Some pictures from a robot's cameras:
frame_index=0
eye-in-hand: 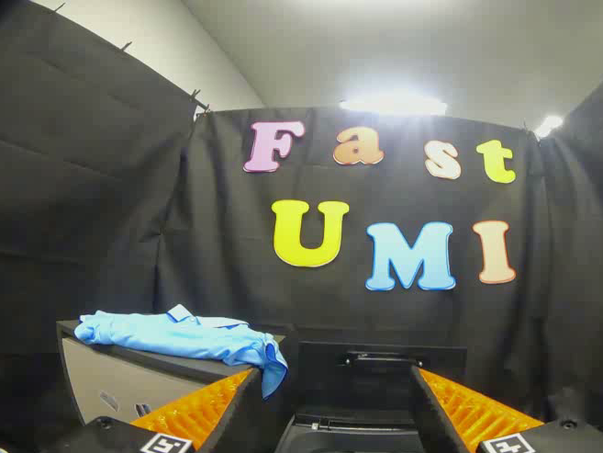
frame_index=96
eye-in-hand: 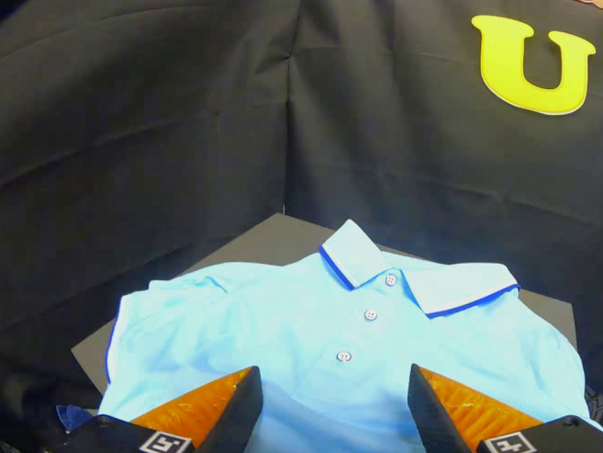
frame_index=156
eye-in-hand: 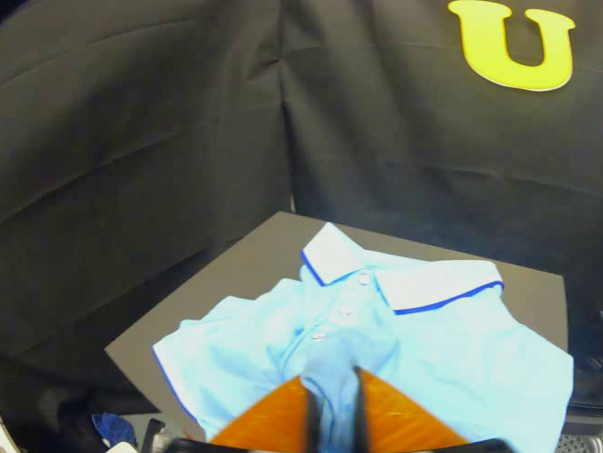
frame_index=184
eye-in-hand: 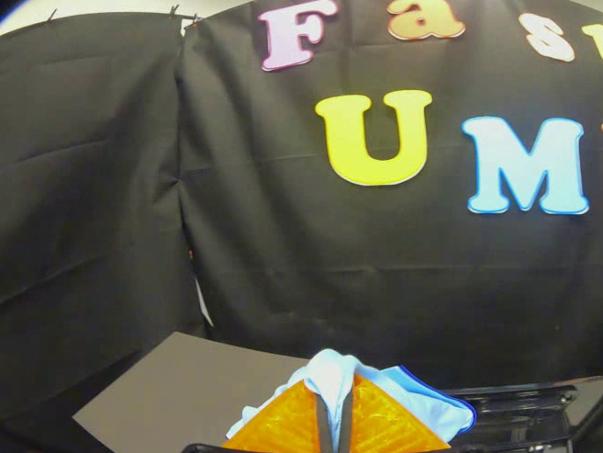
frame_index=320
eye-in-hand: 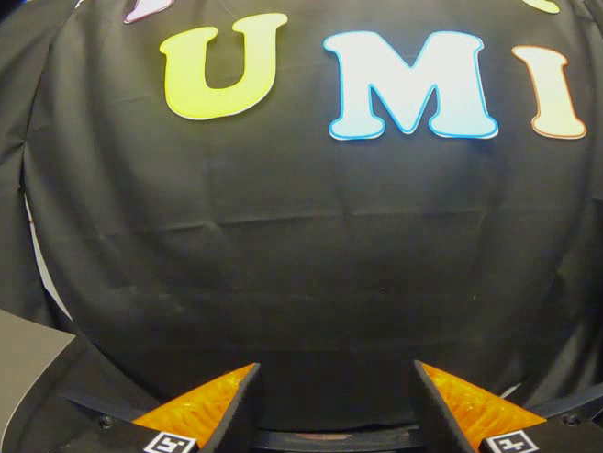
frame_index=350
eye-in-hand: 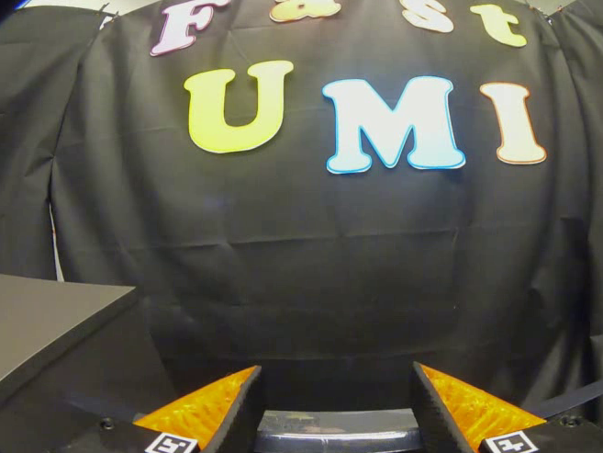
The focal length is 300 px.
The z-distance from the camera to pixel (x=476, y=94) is 0.67 m.
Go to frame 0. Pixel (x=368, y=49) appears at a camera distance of 2.08 m.
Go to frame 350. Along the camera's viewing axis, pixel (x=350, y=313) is 0.77 m out.
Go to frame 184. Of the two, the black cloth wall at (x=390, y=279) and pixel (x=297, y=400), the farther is the black cloth wall at (x=390, y=279).
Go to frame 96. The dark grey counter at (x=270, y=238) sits 0.37 m from the camera.
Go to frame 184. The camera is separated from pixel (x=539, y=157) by 0.60 m.
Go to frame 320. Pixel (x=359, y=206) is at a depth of 0.63 m.
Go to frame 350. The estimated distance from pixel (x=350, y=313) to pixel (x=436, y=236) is 0.33 m.
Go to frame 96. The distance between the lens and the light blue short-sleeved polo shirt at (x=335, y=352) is 0.18 m.
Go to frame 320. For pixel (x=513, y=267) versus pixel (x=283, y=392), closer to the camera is pixel (x=513, y=267).
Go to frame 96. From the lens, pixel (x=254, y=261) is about 0.32 m away.
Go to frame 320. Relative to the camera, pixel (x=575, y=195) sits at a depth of 0.51 m.
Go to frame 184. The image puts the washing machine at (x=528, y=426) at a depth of 0.22 m.
